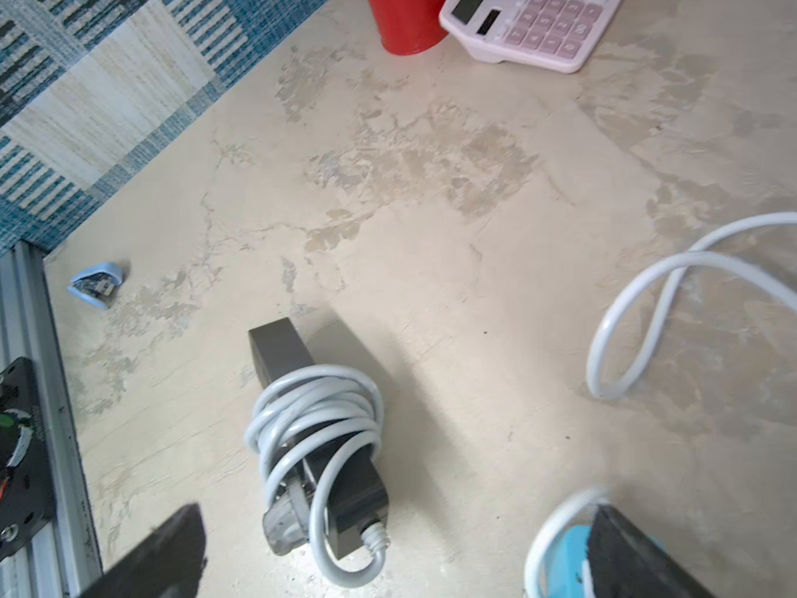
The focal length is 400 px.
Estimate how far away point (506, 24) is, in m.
0.380
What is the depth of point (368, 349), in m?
0.320
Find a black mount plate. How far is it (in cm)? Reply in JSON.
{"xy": [23, 513], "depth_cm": 36.2}
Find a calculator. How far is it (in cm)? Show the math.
Location: (523, 12)
Endpoints: (446, 0), (608, 22)
Span in pixels = √((608 - 446)² + (22 - 0)²) = 163 px
Real span ≈ 15.3 cm
Distance = focal length · real span / span in pixels = 400 · 15.3 / 163 = 37.5 cm
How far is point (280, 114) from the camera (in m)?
0.486
